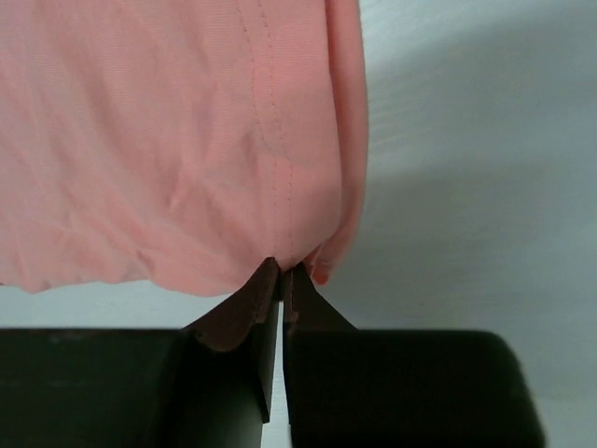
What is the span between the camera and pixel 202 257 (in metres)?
0.159

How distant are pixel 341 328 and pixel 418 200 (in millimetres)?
62

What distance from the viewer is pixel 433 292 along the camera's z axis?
141 millimetres

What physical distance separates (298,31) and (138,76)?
0.198 ft

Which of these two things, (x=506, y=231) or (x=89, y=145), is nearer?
(x=506, y=231)

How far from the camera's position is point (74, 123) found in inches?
5.62

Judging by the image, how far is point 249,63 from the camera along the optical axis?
0.117 meters

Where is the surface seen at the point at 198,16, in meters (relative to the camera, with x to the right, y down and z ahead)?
(-0.032, -0.067, 0.113)

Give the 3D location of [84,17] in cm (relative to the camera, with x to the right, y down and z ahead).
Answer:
(-7.3, -7.2, 12.2)

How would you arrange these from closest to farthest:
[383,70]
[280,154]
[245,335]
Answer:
[245,335] < [383,70] < [280,154]

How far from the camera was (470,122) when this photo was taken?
10.8cm

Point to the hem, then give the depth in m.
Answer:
(282,187), 0.132 m

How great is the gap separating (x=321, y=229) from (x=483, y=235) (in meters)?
0.056

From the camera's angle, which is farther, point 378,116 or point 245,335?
point 378,116

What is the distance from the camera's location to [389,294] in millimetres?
147

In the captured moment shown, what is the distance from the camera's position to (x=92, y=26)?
0.405ft

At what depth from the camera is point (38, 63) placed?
13.4cm

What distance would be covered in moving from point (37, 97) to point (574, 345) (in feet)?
0.748
